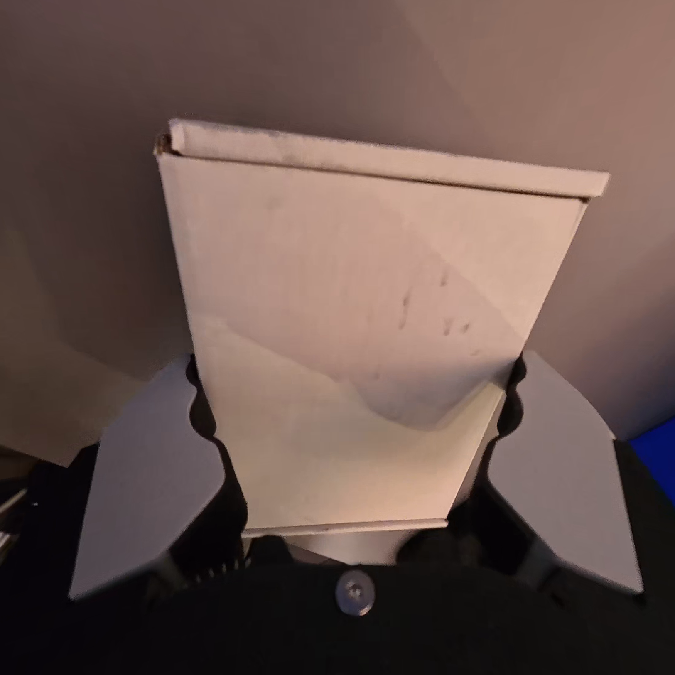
the spot at (358, 406) z-depth (inches): 4.5
far object the spot at (288, 194) vs the spot at (286, 472): spot at (286, 472)
the spot at (595, 215)–the spot at (56, 374) distance (inches): 10.4
direct distance the spot at (286, 472)–the spot at (288, 194) (inches): 3.9
